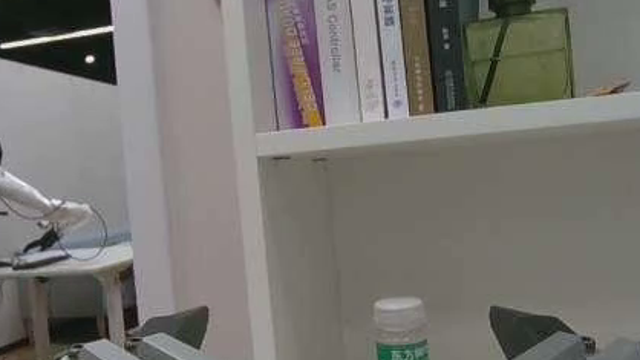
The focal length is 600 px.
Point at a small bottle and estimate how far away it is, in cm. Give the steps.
Position in the image: (400, 316)
Endpoints: (375, 336), (424, 332)
Span in pixels = sqrt((424 - 375)^2 + (336 - 332)^2) = 49 px
True span ≈ 3.8 cm
Distance = focal length * true span / span in pixels = 600 * 3.8 / 49 = 46.5 cm
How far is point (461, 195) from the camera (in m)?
0.665
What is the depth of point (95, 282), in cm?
436.6
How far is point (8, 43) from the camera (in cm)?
650.4
